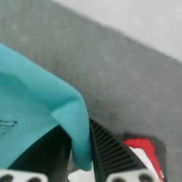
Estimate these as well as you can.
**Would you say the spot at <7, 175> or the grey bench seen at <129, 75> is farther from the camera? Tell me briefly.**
That would be the grey bench seen at <129, 75>.

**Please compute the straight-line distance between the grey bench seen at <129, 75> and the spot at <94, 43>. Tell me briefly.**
I get 12.6 centimetres.

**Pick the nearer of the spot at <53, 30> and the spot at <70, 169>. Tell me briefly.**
Closer: the spot at <70, 169>

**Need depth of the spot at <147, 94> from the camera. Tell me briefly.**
It's 44.6 centimetres away.

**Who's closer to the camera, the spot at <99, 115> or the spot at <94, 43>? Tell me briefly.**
Should be the spot at <99, 115>.

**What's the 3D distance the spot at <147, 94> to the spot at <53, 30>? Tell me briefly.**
That's roughly 28.9 centimetres.

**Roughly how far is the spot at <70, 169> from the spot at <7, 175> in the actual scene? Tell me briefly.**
Looks like 26.9 centimetres.

